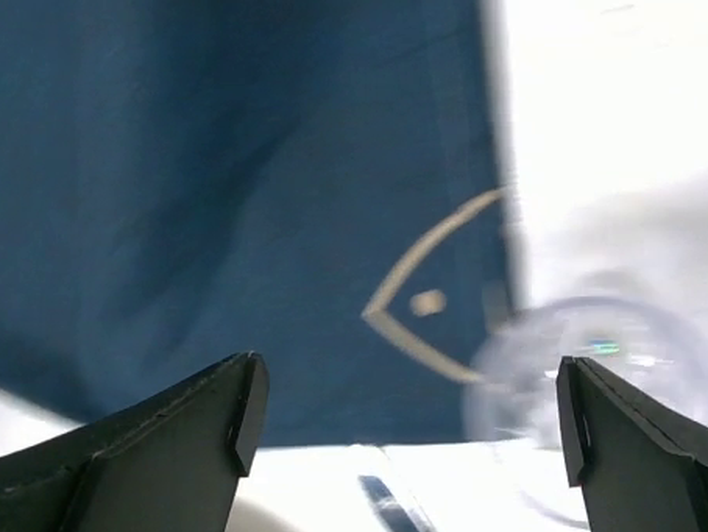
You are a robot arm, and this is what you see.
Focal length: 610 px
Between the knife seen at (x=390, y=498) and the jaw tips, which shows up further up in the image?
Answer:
the jaw tips
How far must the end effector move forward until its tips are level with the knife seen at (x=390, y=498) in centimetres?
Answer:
4.6
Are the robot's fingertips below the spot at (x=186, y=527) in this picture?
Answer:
no
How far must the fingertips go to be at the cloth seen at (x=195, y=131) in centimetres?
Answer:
22.9
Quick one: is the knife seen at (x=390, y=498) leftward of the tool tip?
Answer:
yes
